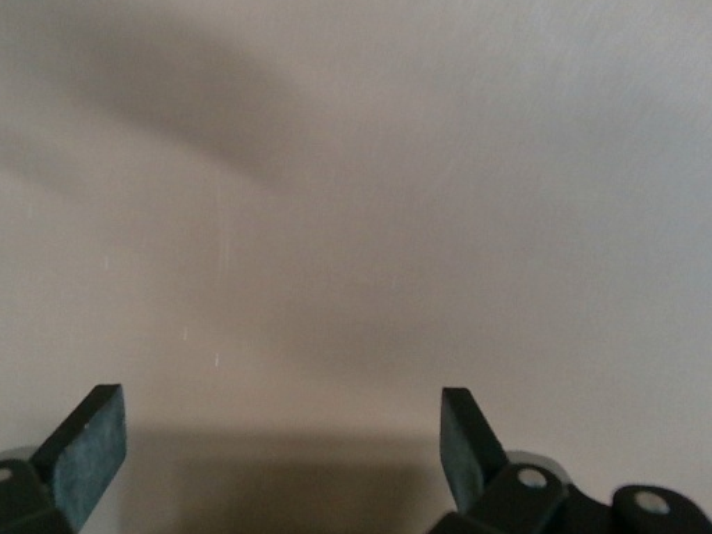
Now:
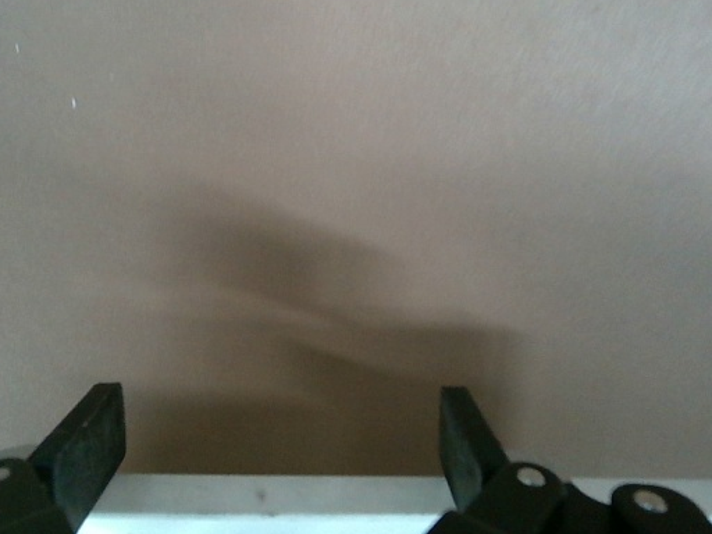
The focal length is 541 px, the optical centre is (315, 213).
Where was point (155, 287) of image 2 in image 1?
[249, 442]
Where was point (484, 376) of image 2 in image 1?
[435, 478]
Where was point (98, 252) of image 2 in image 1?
[216, 427]
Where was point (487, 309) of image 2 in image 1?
hidden
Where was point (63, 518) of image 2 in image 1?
on the gripper
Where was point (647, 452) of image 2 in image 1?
hidden
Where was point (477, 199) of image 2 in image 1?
hidden
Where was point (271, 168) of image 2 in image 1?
[331, 394]
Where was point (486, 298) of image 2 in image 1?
hidden
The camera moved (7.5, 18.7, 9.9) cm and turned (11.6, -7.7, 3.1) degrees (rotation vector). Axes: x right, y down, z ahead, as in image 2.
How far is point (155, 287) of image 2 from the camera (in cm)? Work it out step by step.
Match in image 1: (249, 442)
Lens distortion: small
Without the rotation = (249, 442) rotated by (-11.6, 7.7, -3.1) degrees = (336, 585)
Shift in y = 585 - 287 = 298 px
Pixels from centre = 585 - 213 = 372 px
Depth = (focal length * move down - pixels from centre * move ahead) / shift = (541 * 18.7 - 372 * 9.9) / 298 = (10116.7 - 3682.8) / 298 = 6433.9 / 298 = 21.6 cm
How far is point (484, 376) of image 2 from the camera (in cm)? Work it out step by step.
Match in image 1: (435, 478)
Lens distortion: small
Without the rotation = (435, 478) rotated by (-11.6, 7.7, -3.1) degrees = (557, 638)
Shift in y = 638 - 376 = 262 px
Pixels from centre = 638 - 213 = 425 px
Depth = (focal length * move down - pixels from centre * move ahead) / shift = (541 * 18.7 - 425 * 9.9) / 262 = (10116.7 - 4207.5) / 262 = 5909.2 / 262 = 22.6 cm
